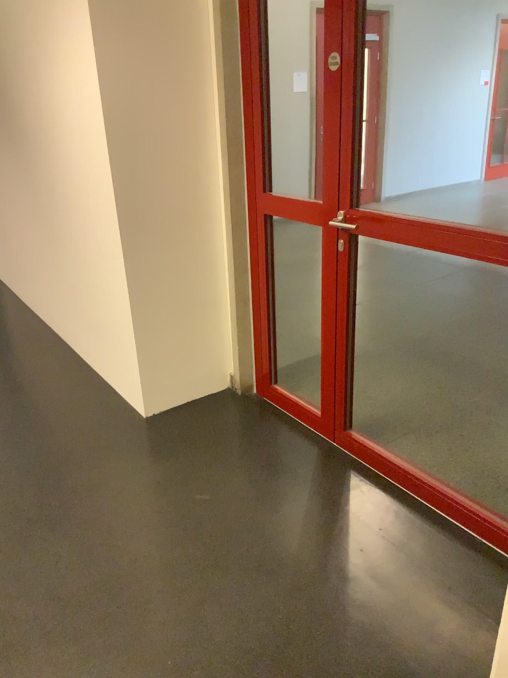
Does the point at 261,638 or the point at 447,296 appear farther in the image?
the point at 447,296

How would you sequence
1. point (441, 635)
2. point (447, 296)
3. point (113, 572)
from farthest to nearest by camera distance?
point (447, 296)
point (113, 572)
point (441, 635)

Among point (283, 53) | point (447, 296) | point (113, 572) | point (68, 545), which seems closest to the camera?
point (113, 572)

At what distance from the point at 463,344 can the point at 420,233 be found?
1874mm

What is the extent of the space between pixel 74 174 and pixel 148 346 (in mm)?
957

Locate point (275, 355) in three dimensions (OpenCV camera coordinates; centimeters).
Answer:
(13, 14, 341)

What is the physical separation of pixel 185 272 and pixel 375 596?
168 cm

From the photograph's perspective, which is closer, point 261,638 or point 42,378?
point 261,638

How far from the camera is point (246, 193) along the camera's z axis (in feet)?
8.50

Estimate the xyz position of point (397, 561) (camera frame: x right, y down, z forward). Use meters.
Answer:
(0.50, 0.79, 1.94)

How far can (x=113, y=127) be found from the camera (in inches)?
95.1

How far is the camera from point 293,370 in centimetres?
335

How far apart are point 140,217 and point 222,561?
4.93 feet

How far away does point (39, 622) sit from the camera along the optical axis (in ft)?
5.81

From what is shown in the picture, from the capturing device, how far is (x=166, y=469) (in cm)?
249

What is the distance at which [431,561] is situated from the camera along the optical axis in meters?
1.93

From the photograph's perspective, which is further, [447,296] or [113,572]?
[447,296]

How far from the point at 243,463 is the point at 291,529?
1.52 ft

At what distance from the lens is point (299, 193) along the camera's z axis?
302cm

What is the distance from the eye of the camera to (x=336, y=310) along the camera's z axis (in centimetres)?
233

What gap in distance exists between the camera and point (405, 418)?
280 cm

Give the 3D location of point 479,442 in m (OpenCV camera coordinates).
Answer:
(1.04, 0.51, 2.59)

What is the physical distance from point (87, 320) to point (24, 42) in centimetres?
151
